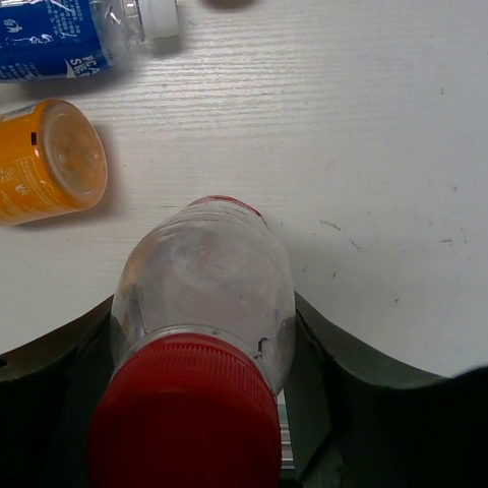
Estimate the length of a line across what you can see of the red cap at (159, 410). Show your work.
Physical span ≈ 3.7 cm
Edge pixels: (96, 410), (277, 410)
Span in the image = 277 - 96 = 181 px
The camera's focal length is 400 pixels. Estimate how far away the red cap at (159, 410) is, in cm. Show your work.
Depth = focal length × physical span / span in the image = 400 × 3.7 / 181 = 8.2 cm
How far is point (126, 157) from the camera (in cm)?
27.4
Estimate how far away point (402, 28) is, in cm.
25.5
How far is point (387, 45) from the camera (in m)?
0.258
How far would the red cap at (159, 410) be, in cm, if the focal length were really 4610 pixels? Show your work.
Depth = focal length × physical span / span in the image = 4610 × 3.7 / 181 = 94.2 cm
